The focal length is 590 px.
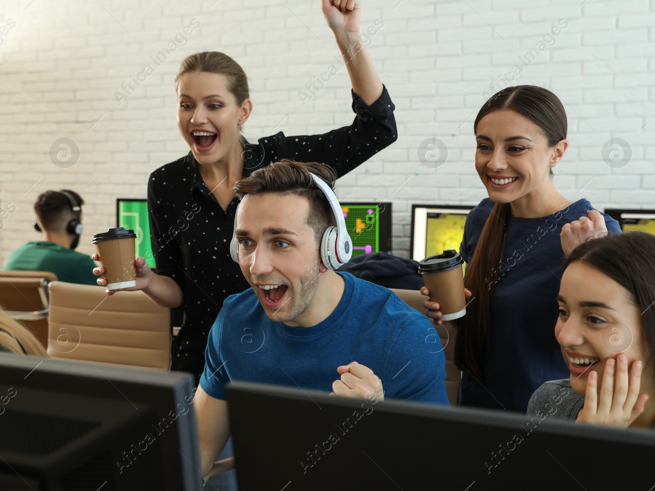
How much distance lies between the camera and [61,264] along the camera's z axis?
289cm

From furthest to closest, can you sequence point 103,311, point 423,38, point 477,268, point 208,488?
1. point 423,38
2. point 103,311
3. point 477,268
4. point 208,488

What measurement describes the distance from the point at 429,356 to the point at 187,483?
82 cm

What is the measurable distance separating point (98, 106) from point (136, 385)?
4697mm

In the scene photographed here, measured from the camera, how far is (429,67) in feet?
12.1

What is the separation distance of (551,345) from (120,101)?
410cm

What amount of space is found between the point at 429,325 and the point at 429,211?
2.26m

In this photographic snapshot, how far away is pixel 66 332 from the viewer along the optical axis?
2.26 metres

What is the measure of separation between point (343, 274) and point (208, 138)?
2.00 feet

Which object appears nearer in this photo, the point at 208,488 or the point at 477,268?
the point at 208,488

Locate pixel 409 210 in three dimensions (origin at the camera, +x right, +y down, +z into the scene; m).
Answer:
(0.54, -0.23, 3.83)

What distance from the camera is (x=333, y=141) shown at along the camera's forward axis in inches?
69.2

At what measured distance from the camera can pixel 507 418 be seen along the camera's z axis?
1.45ft

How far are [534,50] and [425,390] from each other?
2.82 metres

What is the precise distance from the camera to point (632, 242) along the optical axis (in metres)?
1.11

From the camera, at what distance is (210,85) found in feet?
5.50

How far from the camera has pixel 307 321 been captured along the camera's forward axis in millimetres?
1325

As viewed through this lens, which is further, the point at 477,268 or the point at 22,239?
the point at 22,239

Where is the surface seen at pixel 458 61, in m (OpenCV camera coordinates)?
(0.81, -1.14, 3.62)

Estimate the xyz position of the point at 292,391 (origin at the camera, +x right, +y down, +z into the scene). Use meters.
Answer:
(-0.03, 0.12, 0.50)

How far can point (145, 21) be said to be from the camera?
14.7ft

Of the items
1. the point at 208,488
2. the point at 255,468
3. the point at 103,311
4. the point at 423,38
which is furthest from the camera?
the point at 423,38

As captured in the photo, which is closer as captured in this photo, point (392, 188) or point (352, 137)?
point (352, 137)
